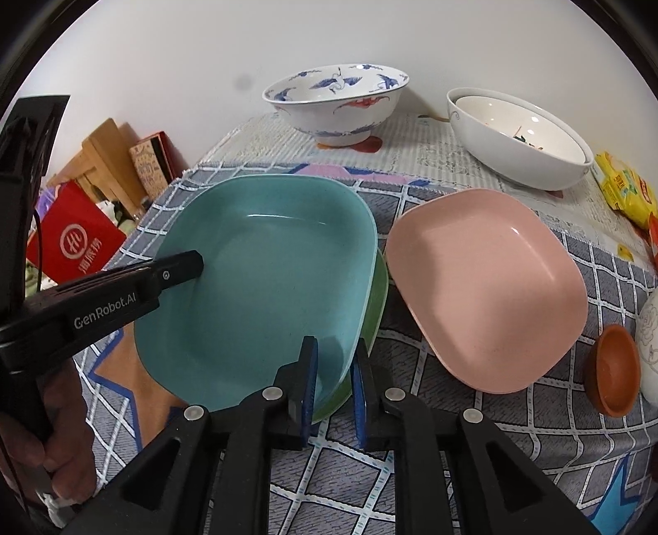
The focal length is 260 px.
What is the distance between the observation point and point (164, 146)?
20.44 inches

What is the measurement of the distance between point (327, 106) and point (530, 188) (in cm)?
23.7

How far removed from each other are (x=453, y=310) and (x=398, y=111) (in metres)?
0.337

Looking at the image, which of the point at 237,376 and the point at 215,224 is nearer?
the point at 237,376

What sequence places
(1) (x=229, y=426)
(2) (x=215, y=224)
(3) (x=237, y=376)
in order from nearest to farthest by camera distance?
(1) (x=229, y=426) → (3) (x=237, y=376) → (2) (x=215, y=224)

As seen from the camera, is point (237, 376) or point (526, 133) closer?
point (237, 376)

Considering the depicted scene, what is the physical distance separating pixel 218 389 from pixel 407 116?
1.338 ft

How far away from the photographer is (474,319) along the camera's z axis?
0.144 metres

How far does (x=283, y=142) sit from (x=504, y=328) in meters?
0.337

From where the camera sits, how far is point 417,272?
16.1 centimetres

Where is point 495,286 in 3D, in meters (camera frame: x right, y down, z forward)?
(0.119, 0.012, 0.154)

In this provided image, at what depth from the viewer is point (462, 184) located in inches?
8.96

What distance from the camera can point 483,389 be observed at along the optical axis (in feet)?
0.331

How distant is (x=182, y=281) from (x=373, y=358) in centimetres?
12.9

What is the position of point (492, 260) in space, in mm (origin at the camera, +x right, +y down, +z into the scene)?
(123, -7, 164)

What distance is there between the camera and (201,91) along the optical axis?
39.4cm

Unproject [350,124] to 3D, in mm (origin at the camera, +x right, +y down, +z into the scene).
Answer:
(22, -153, 243)

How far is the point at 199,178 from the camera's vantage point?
303mm

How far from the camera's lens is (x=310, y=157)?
0.944 feet

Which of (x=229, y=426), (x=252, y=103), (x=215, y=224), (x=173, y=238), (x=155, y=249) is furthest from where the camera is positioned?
(x=252, y=103)

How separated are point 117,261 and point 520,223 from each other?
0.422m

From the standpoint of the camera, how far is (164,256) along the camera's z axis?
0.149 meters

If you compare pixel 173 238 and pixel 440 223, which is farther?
pixel 440 223
